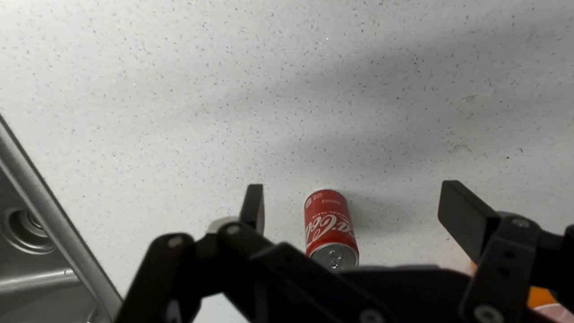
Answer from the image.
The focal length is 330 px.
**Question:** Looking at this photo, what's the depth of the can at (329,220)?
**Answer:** 36 cm

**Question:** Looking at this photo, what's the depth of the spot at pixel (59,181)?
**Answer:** 43 cm

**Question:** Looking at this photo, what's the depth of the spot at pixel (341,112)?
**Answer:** 38 cm

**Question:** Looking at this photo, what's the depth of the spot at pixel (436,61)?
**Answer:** 35 cm

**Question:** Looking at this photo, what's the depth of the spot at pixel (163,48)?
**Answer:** 35 cm

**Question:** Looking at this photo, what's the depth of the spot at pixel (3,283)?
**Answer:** 66 cm

